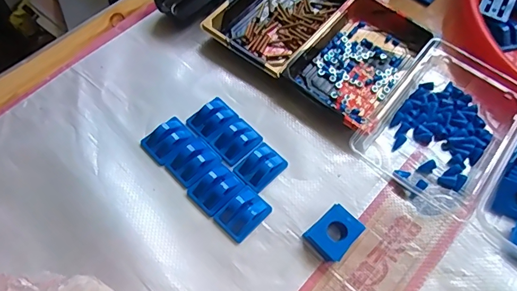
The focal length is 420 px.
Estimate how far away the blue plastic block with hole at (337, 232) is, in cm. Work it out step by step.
Edges: (353, 215), (317, 252)
Real size ≈ 4.5 cm
Size in pixels = sqrt((353 - 317)^2 + (252 - 215)^2) = 52 px
Distance from the camera = focal length * real size / size in pixels = 420 * 4.5 / 52 = 36.3 cm
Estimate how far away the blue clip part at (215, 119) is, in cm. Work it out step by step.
Edges: (194, 132), (227, 105)
Real size ≈ 4.2 cm
Size in pixels = sqrt((227 - 194)^2 + (132 - 105)^2) = 43 px
Distance from the camera = focal length * real size / size in pixels = 420 * 4.2 / 43 = 41.0 cm
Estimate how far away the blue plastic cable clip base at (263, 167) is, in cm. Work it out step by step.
Edges: (245, 182), (276, 152)
Real size ≈ 4.1 cm
Size in pixels = sqrt((276 - 245)^2 + (182 - 152)^2) = 43 px
Distance from the camera = focal length * real size / size in pixels = 420 * 4.1 / 43 = 40.0 cm
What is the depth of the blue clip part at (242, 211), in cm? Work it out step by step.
Edges: (225, 232), (260, 197)
Real size ≈ 4.4 cm
Size in pixels = sqrt((260 - 225)^2 + (232 - 197)^2) = 49 px
Distance from the camera = focal length * real size / size in pixels = 420 * 4.4 / 49 = 37.7 cm
